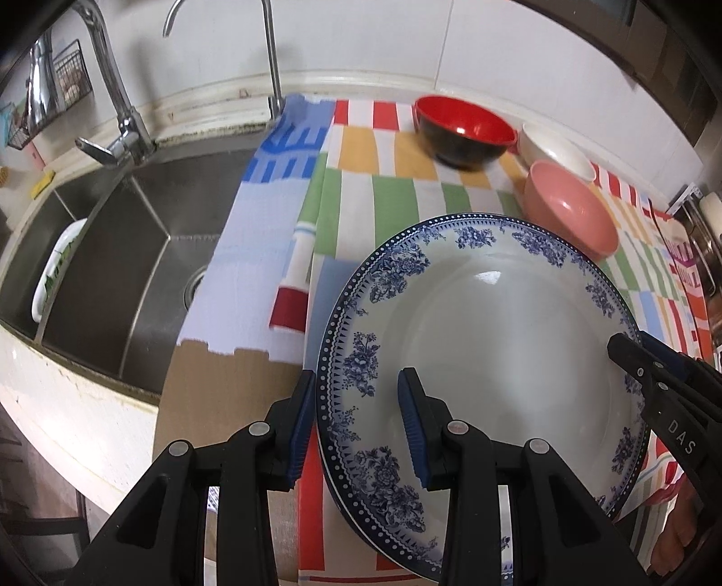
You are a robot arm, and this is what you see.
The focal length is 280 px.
Need depth of the point at <216, 302> from the camera. In cm, please. Return JSON.
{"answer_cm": 20.3}
What depth would a depth sensor at the camera report for the point at <223, 375>? In cm, please. Return JSON.
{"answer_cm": 17.4}
the depth at the point at <312, 221>? In cm, please. Return JSON.
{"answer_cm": 22.5}
What depth would a depth sensor at the camera report for the point at <504, 470>? In cm, please. Return JSON.
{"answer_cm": 6.4}
how far away is the point at <400, 341> from the camera in this shot
In cm, please. Return JSON.
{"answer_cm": 13.4}
Is the point at <499, 87> out past 10 centimetres from the camera? Return JSON.
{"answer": true}
Does the point at <426, 230> sit beyond the 12 centimetres mark from the camera? Return JSON.
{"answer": true}
